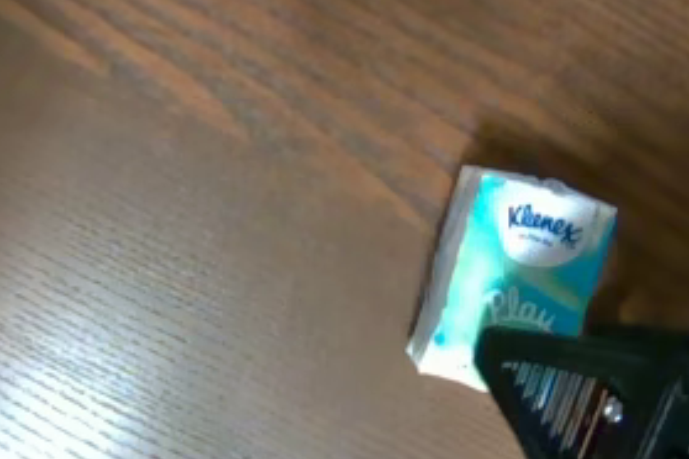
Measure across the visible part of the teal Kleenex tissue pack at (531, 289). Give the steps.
Physical size ≈ 5.2 cm
Edges: (436, 261), (585, 305)
Apparent size = √((585 − 436)² + (305 − 261)²) = 155 px
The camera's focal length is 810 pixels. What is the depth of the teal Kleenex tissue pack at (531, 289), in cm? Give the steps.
Depth = focal length × physical size / apparent size = 810 × 5.2 / 155 = 27.2 cm
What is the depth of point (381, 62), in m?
0.30
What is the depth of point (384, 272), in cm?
30.5
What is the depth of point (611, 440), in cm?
21.1
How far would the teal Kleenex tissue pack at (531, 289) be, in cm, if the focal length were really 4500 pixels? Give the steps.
Depth = focal length × physical size / apparent size = 4500 × 5.2 / 155 = 151.0 cm
